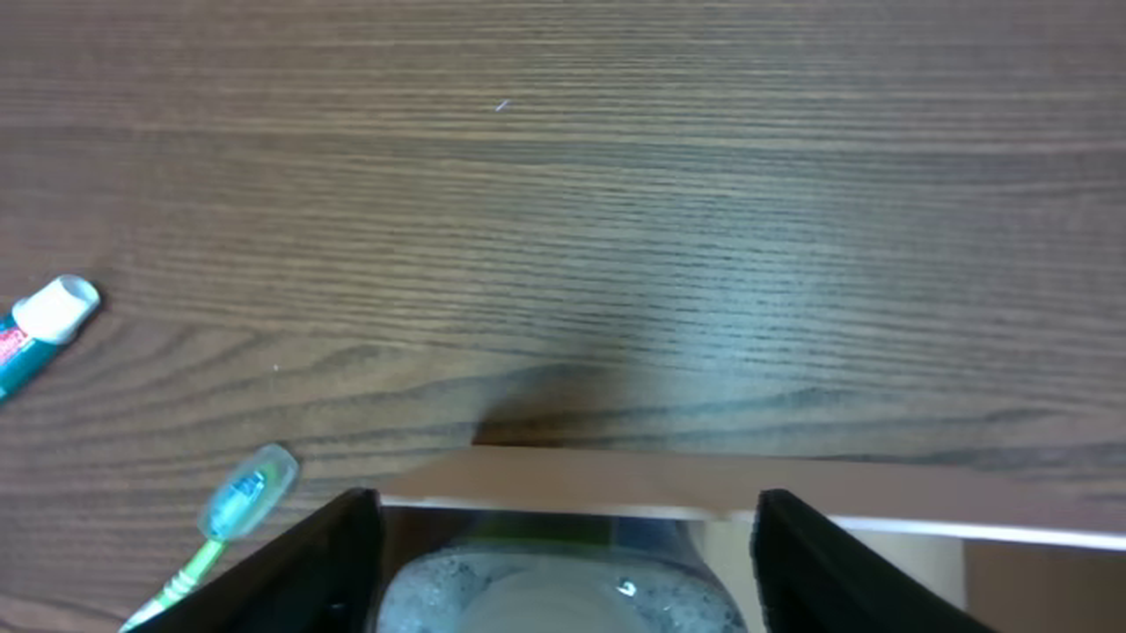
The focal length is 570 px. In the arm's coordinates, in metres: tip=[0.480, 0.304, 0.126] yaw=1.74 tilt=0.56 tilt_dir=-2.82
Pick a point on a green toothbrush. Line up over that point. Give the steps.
Green toothbrush: at (252, 491)
Spot straight below the gripper: (573, 482)
Gap right in the image ≈ -0.129 m
Gap up in the image ≈ -0.019 m
Image right, in the arm's axes = (cos(yaw), sin(yaw)) = (cos(1.74), sin(1.74)) = (-0.168, 0.986)
Image up, in the arm's axes = (-sin(yaw), cos(yaw)) = (-0.986, -0.168)
Move = gap right × image right + gap up × image up = -0.129 × (-0.168, 0.986) + (-0.019) × (-0.986, -0.168) = (0.040, -0.124) m
Target = tip + move = (0.480, 0.304) + (0.040, -0.124) = (0.520, 0.180) m
Length of the move = √(0.040² + (-0.124)²) = 0.130 m
Lined up before the move (within 0.02 m)? 0.130 ≥ 0.02, so no
